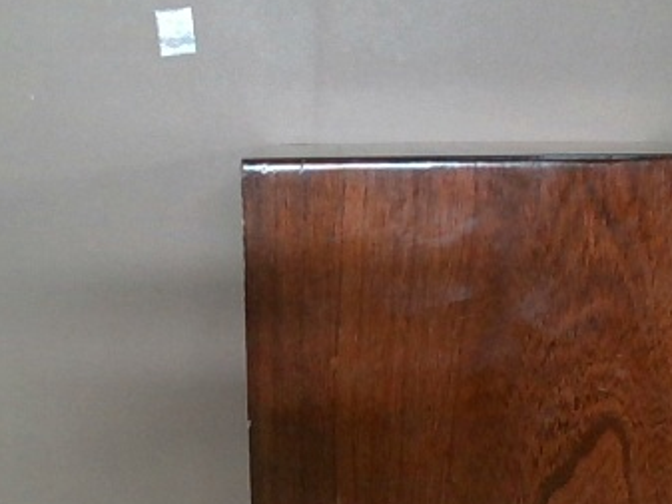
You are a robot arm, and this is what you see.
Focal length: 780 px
how far apart point (455, 313) and point (493, 34)
Measure in cm.
Answer: 26.0cm
Depth estimate for point (40, 419), please. Measure in cm.
Answer: 54.5cm
Nearer to camera: point (493, 34), or point (455, 313)?
Answer: point (455, 313)
In terms of distance to the camera, which is greater: point (579, 238) or point (589, 118)?
Answer: point (589, 118)
the camera and point (599, 415) less than 20cm apart? Reply YES or NO.
Answer: NO
